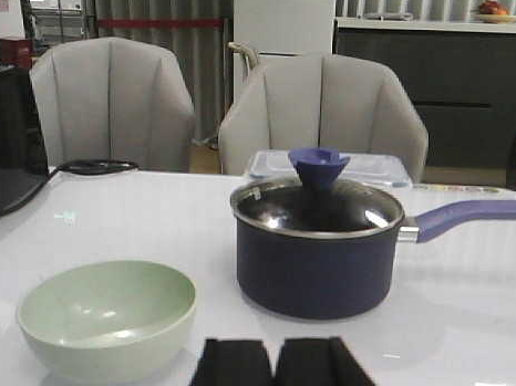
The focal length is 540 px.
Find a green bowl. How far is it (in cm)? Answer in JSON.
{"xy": [103, 322], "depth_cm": 48.7}
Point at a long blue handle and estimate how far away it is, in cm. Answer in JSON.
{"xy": [433, 222], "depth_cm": 53.3}
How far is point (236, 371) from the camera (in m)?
0.100
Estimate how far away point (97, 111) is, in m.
1.557
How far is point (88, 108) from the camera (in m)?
1.544
